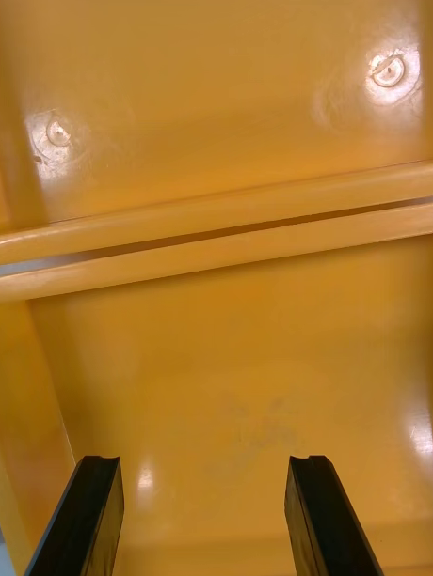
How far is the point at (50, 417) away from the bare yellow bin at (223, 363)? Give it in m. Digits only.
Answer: 0.134
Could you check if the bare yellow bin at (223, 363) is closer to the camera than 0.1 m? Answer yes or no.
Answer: no
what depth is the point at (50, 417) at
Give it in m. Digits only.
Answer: 0.268
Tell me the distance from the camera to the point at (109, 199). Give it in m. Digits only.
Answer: 0.244
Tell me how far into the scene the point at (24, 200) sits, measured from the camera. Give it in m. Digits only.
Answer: 0.246
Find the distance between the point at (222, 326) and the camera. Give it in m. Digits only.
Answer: 0.260
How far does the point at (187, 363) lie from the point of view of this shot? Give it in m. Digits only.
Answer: 0.267
